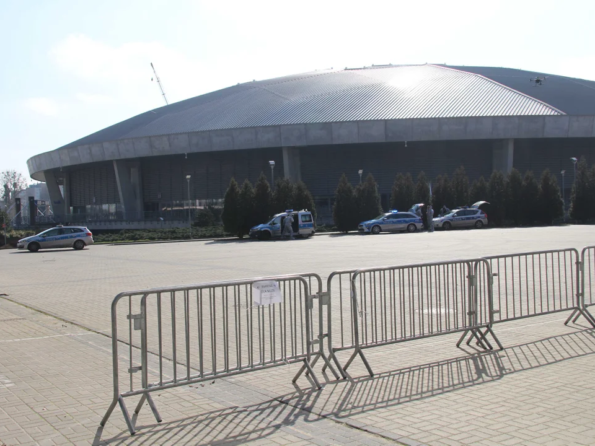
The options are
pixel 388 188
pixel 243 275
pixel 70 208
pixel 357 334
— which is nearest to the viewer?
pixel 357 334

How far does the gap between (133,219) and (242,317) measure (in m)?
53.1

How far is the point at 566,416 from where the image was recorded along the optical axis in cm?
499

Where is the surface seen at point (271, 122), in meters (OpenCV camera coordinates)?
(-2.28, -8.64, 53.68)

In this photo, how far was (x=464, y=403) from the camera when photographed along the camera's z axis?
17.8ft

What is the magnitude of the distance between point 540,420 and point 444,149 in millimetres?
53807

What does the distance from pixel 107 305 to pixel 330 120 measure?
139ft

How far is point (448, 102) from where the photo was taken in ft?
180

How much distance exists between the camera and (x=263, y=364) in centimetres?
583

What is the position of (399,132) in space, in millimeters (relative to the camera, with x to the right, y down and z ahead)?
(8377, -7416, 51353)

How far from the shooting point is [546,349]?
7.36 m

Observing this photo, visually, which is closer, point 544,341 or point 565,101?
point 544,341

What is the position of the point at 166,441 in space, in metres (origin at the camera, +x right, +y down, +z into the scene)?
(-0.99, 1.66, 4.69)

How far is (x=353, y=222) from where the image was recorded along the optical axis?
4253 centimetres

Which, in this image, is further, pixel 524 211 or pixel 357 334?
pixel 524 211

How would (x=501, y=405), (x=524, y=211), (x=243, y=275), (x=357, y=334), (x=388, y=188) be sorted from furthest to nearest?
(x=388, y=188)
(x=524, y=211)
(x=243, y=275)
(x=357, y=334)
(x=501, y=405)

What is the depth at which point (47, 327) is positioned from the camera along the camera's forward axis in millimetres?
9527

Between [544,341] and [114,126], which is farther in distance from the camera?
[114,126]

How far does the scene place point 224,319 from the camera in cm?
611

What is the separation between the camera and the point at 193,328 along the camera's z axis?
28.6 ft

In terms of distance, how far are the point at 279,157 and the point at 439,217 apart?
19039 mm

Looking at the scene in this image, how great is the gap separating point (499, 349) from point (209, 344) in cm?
351

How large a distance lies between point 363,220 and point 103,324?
34.1 m
